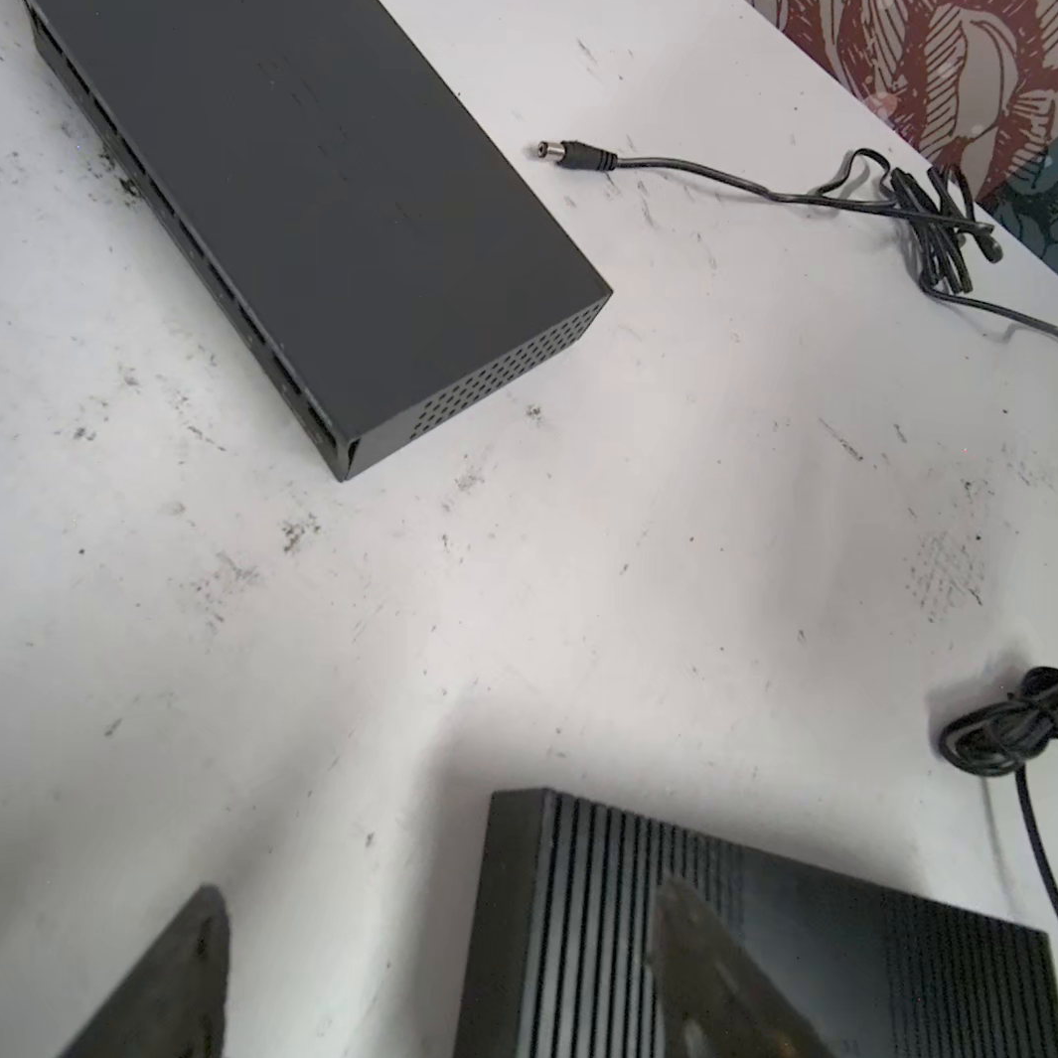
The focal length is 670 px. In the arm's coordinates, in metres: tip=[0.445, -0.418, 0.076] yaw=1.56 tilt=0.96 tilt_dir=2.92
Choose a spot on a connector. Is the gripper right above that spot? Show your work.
Connector: at (578, 156)
Spot straight below the gripper: (351, 908)
Gap right in the picture ≈ 0.072 m
Gap up in the picture ≈ 0.237 m
Picture right, in the arm's axes = (cos(yaw), sin(yaw)) = (cos(1.56), sin(1.56)) = (0.011, 1.000)
Picture up, in the arm's axes = (-sin(yaw), cos(yaw)) = (-1.000, 0.011)
Move = gap right * picture right + gap up * picture up = 0.072 * (0.011, 1.000) + 0.237 * (-1.000, 0.011) = (-0.236, 0.075) m
Target = tip + move = (0.445, -0.418) + (-0.236, 0.075) = (0.209, -0.343) m
Length of the move = sqrt((-0.236)^2 + 0.075^2) = 0.248 m
Lined up (within 0.02 m)? 0.248 >= 0.02, so no
